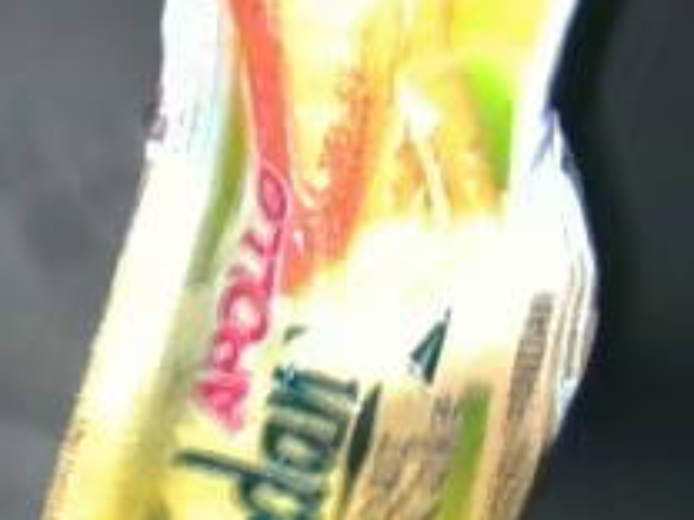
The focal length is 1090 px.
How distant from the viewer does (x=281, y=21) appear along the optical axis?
113 millimetres

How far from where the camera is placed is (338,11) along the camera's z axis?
0.374ft

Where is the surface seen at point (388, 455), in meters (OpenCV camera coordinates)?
(0.004, 0.020, 0.117)

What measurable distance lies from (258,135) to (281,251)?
0.48 inches

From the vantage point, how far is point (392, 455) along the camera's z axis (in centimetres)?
11.7

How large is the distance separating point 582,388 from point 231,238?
0.173ft

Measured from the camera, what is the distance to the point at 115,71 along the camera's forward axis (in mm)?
142

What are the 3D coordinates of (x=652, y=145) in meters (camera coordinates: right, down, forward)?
(0.035, -0.013, 0.140)

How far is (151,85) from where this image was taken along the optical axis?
14.2 cm

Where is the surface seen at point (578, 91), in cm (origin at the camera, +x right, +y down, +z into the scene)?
(2.6, -2.0, 14.0)

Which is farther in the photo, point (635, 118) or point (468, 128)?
point (635, 118)

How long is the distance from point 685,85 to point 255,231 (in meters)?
0.058

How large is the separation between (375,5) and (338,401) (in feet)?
0.134

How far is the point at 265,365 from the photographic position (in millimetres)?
112

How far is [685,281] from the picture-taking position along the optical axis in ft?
0.461

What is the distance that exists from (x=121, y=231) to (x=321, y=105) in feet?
0.137

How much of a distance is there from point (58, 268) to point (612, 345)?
0.070 meters

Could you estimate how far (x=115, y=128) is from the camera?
142 millimetres

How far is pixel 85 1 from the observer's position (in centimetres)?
14.2
